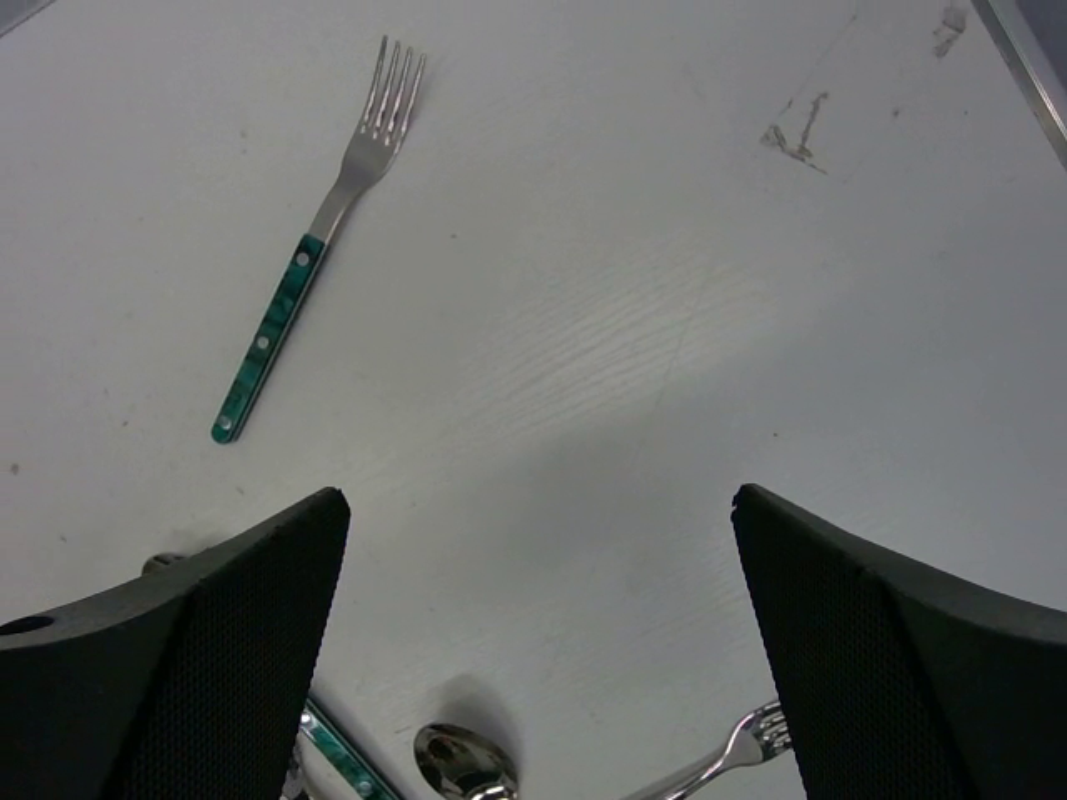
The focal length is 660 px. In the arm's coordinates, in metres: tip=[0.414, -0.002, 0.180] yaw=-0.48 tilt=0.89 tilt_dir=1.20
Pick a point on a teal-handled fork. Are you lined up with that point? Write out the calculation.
Teal-handled fork: at (379, 134)
Going straight down, the gripper lands at: (595, 450)
Error right in the image ≈ -0.107 m
Error up in the image ≈ 0.157 m
Image right, in the arm's axes = (cos(yaw), sin(yaw)) = (cos(-0.48), sin(-0.48)) = (0.887, -0.462)
Image up, in the arm's axes = (-sin(yaw), cos(yaw)) = (0.462, 0.887)
Move = error right × image right + error up × image up = -0.107 × (0.887, -0.462) + 0.157 × (0.462, 0.887) = (-0.022, 0.189) m
New position = tip + move = (0.414, -0.002) + (-0.022, 0.189) = (0.392, 0.187) m
Distance to move = √((-0.022)² + 0.189²) = 0.190 m
Lined up (within 0.02 m)? 0.190 ≥ 0.02, so no
